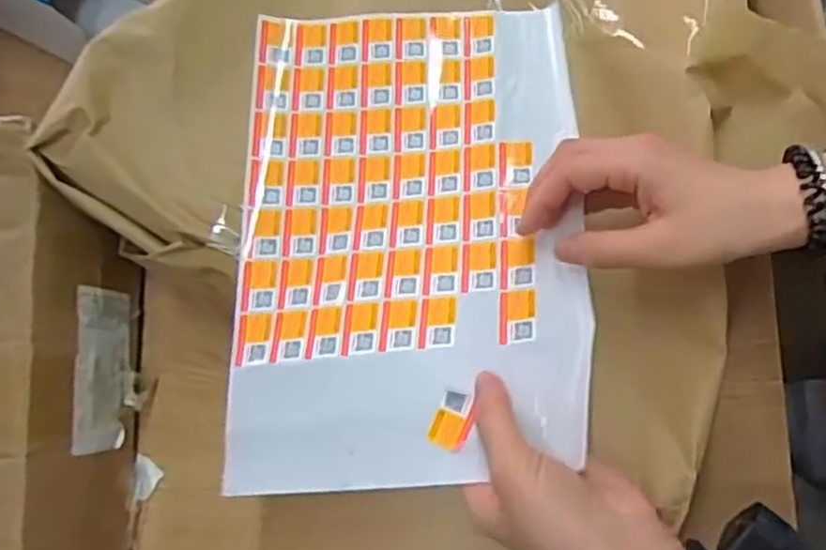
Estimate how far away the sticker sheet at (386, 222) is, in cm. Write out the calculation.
Opposite edges: (414, 12), (414, 487)
True size: about 27.4 cm
Apparent size = 487 - 12 = 475 px
Focal length: about 750 px
Depth = focal length * true size / apparent size = 750 * 27.4 / 475 = 43.3 cm
